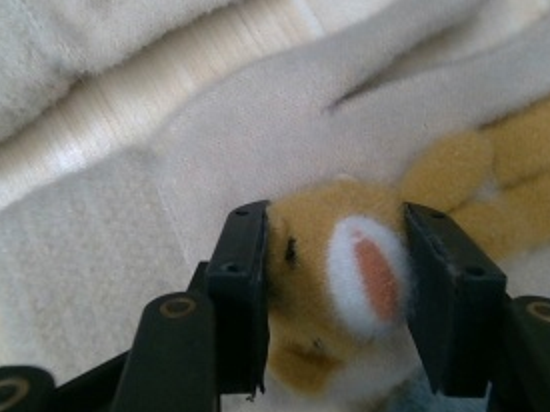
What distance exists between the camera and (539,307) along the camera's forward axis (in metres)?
0.064

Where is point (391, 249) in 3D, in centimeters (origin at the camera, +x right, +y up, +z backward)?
(2.2, -0.8, -8.1)

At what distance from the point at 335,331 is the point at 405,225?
0.025 m

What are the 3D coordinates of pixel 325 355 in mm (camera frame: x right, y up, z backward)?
(10, -30, -86)

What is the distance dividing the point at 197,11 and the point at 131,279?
77mm

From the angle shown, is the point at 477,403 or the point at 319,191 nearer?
the point at 319,191

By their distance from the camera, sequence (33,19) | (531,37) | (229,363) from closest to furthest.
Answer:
(229,363) → (531,37) → (33,19)

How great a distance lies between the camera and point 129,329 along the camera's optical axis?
10.8cm

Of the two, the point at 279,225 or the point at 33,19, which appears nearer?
the point at 279,225

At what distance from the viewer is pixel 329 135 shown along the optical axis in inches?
3.79

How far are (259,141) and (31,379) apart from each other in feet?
0.200

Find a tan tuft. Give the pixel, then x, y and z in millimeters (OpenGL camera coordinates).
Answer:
(309, 295), at (6, -17, -82)

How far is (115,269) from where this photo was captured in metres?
0.122

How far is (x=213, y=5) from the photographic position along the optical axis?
0.410ft

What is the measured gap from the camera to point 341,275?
79 millimetres

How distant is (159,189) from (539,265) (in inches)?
3.49

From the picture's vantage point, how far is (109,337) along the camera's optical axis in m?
0.115

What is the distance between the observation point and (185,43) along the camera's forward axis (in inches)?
5.32
